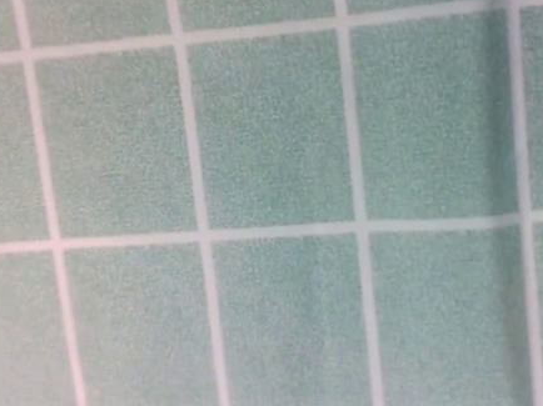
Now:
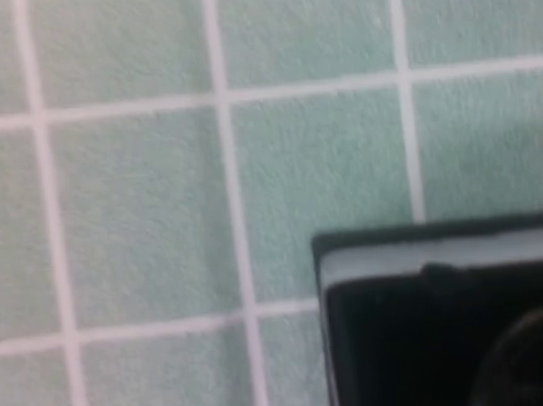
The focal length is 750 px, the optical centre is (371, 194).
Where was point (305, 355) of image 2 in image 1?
out of view
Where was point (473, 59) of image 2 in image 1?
out of view
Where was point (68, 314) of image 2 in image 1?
out of view
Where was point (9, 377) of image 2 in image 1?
[285, 55]
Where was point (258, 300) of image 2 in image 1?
out of view
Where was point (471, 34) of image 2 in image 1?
out of view
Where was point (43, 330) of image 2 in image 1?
[316, 11]
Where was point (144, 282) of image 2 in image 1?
out of view
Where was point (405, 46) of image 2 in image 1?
out of view
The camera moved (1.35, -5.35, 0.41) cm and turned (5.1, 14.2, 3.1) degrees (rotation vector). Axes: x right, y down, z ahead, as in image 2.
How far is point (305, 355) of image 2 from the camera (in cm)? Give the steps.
In image 1: out of view, so can't triangulate
Depth ≈ 16.6 cm
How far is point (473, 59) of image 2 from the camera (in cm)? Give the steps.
In image 1: out of view, so can't triangulate
Depth ≈ 16.7 cm
